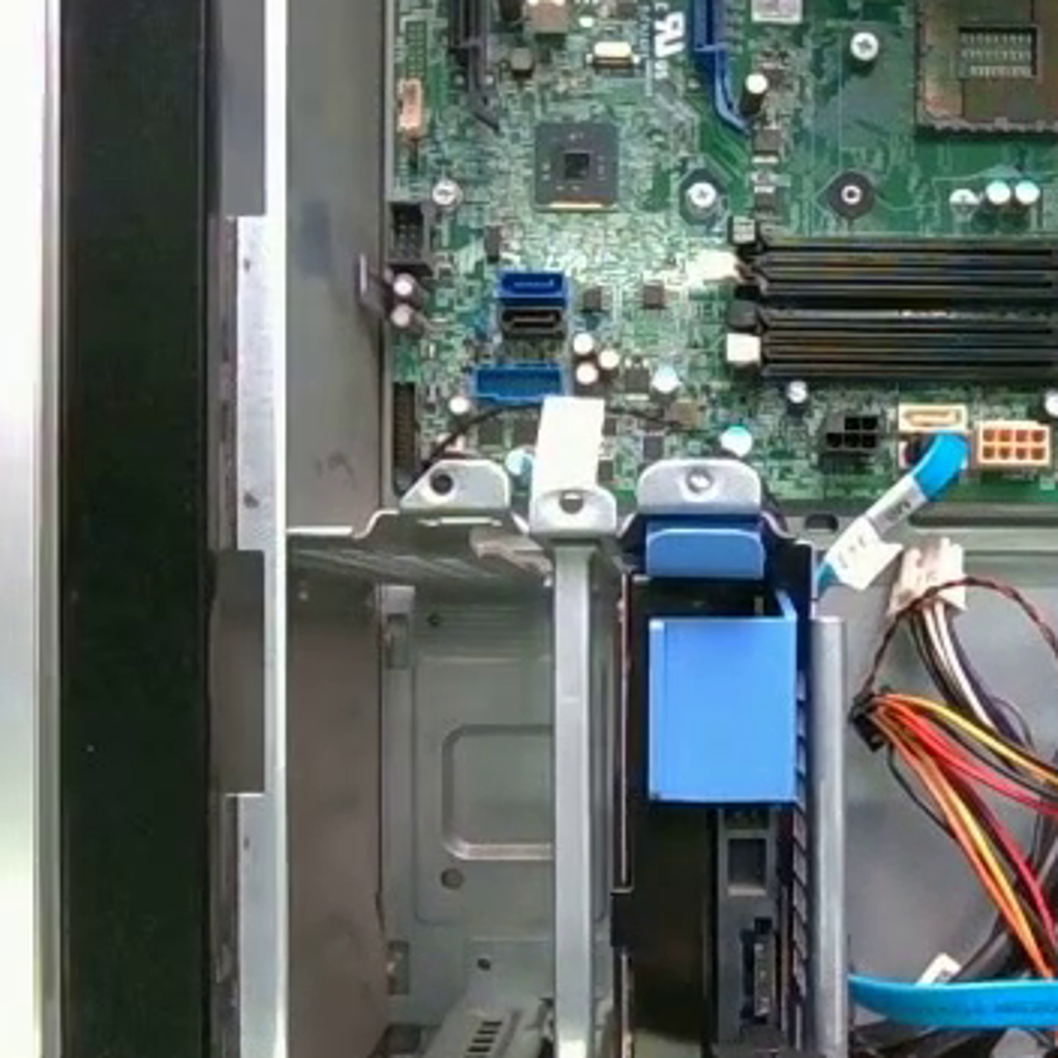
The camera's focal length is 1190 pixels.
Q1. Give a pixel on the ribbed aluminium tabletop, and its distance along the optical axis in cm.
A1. The camera can't see the ribbed aluminium tabletop from here.

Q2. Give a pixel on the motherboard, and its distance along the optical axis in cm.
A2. (948, 202), 31.0 cm

